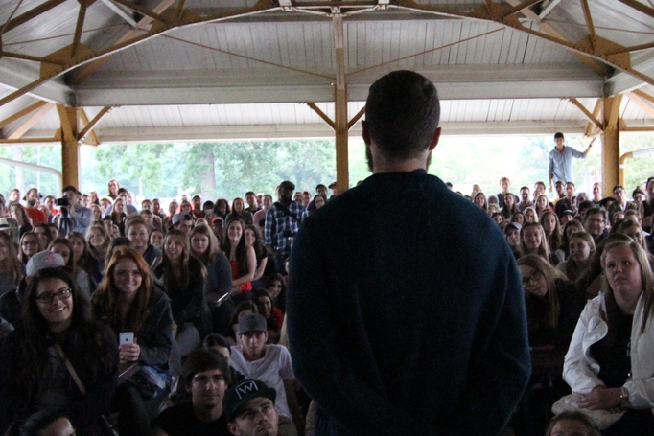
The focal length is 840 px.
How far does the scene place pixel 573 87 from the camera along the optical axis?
15.0m

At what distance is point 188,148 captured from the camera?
4042 centimetres

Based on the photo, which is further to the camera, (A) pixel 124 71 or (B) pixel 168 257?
(A) pixel 124 71

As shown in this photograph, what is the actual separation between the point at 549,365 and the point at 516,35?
11.3 meters

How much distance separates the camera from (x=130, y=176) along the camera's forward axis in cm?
4208

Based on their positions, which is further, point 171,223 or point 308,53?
point 308,53

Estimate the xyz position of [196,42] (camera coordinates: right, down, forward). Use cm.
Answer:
(-219, -297, 1449)

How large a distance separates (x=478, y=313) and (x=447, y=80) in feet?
45.0

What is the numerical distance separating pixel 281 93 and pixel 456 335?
540 inches

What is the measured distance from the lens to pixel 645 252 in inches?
144

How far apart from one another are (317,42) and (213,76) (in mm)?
1938

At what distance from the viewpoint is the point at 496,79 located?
1492 centimetres

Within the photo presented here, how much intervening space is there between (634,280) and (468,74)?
1183 cm

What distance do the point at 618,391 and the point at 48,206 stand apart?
12694mm

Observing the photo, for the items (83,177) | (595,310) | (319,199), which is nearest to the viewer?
(595,310)

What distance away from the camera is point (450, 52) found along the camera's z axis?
14.9 metres

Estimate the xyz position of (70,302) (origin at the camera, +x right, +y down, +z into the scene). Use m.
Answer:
(-1.08, 0.36, 3.64)

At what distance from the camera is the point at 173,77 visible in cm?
1523

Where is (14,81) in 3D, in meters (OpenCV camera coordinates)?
(-4.66, -2.04, 13.01)

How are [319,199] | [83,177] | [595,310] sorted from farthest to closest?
[83,177]
[319,199]
[595,310]

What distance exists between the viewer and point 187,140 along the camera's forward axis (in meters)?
19.2

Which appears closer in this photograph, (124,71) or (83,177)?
(124,71)

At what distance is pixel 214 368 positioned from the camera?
143 inches
